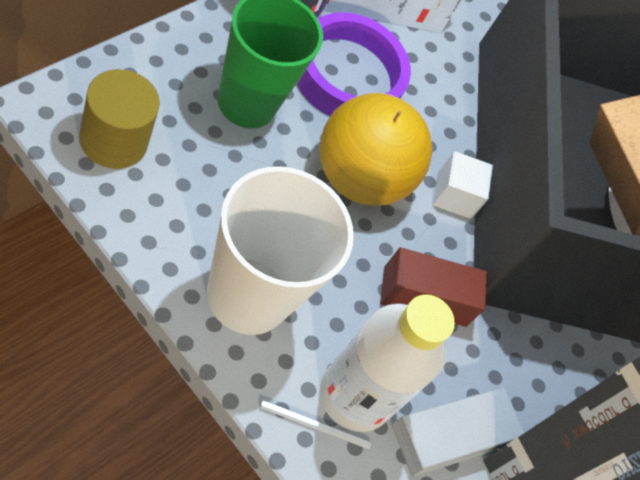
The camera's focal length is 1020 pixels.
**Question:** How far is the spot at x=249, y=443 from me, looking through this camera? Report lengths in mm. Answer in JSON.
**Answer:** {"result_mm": 671}

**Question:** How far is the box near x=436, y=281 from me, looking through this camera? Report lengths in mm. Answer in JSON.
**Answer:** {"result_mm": 729}

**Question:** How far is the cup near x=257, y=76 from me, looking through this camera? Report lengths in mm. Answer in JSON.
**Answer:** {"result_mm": 719}

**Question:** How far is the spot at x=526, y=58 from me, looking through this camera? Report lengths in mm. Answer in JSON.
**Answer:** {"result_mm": 785}

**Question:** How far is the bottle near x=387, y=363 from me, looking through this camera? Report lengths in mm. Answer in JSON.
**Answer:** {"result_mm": 612}

